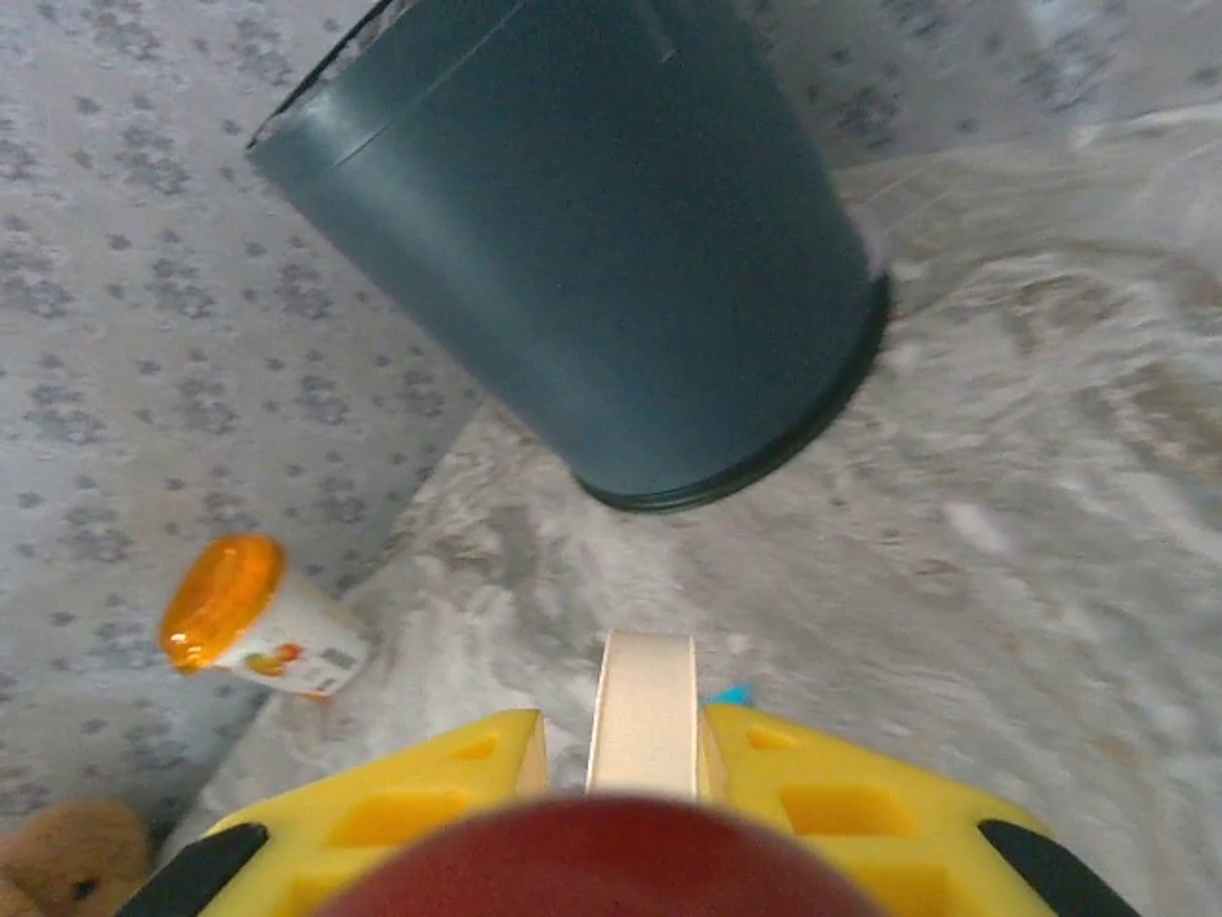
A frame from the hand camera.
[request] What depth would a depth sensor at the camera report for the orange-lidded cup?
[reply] about 44.9cm
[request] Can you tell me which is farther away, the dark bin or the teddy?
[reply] the teddy
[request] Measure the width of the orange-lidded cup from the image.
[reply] about 11.7cm
